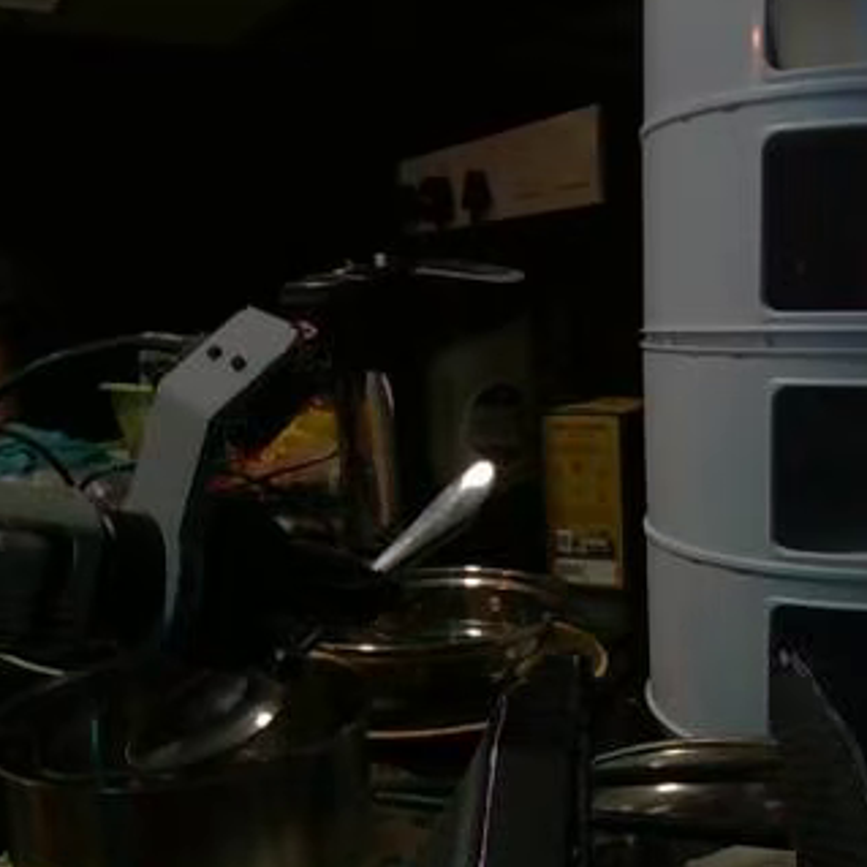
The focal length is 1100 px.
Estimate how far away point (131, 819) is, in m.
0.379
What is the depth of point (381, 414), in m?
0.821
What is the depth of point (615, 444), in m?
0.844
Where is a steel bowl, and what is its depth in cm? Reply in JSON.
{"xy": [134, 857], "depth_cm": 38.4}
